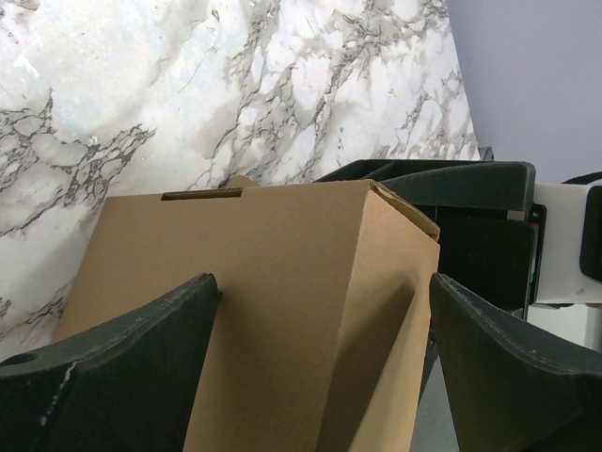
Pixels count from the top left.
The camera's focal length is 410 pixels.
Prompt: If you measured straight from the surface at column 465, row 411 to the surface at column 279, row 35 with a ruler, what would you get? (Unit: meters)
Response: Looks like 0.331 metres.

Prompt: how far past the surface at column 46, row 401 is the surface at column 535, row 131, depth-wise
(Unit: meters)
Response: 0.645 metres behind.

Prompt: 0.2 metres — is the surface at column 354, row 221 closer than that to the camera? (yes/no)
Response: Yes

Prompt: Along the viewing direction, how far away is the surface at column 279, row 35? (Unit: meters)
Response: Roughly 0.351 metres from the viewpoint.

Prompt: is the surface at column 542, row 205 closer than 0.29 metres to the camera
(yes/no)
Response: Yes

